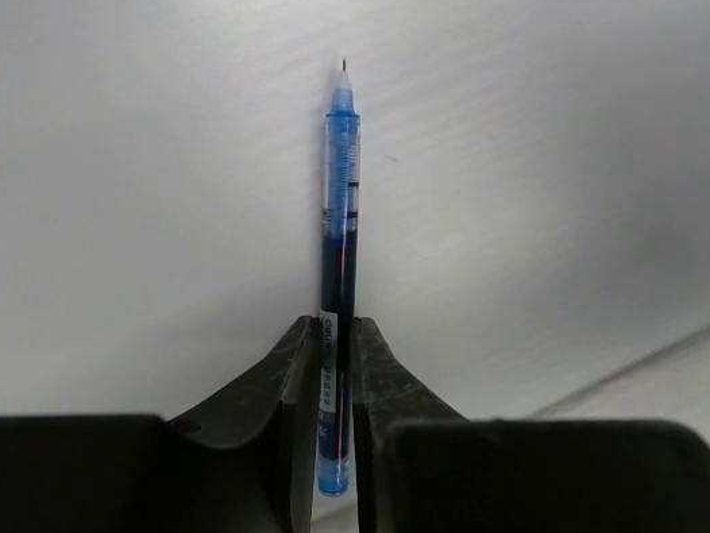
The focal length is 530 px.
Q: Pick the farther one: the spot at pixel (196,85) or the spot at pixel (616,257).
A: The spot at pixel (616,257)
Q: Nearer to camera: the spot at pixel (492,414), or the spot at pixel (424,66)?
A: The spot at pixel (424,66)
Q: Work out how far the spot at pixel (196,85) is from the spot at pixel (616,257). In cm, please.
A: 13.2 cm
